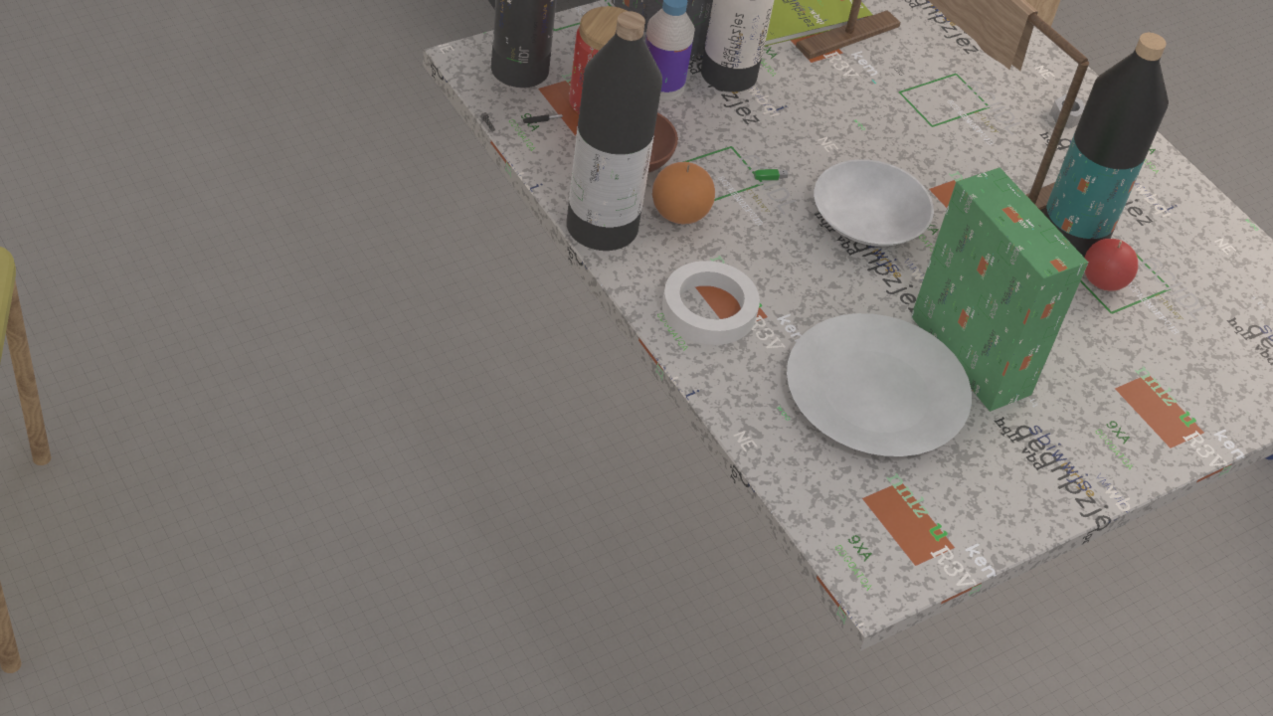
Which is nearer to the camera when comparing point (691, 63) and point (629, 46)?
point (629, 46)

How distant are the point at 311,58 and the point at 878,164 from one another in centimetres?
166.1

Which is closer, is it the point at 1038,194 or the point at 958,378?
the point at 958,378

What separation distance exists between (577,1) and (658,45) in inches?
61.76

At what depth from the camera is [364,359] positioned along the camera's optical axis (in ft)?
10.234

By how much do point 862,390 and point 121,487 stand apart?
1.352 m

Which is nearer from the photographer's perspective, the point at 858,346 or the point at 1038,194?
the point at 858,346

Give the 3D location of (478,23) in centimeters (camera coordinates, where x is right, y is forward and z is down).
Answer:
(-32.3, 374.7, -68.5)

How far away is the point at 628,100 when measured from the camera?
2008 millimetres

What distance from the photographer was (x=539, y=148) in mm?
2287

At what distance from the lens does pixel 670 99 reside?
2375mm

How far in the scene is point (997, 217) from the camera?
1971 mm

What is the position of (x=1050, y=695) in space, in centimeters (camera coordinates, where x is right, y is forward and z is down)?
(64.0, 283.0, 52.2)

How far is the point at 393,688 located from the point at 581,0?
169.3 centimetres

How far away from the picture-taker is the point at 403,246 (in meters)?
3.306

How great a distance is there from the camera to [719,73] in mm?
2383

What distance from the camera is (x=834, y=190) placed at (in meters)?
2.281
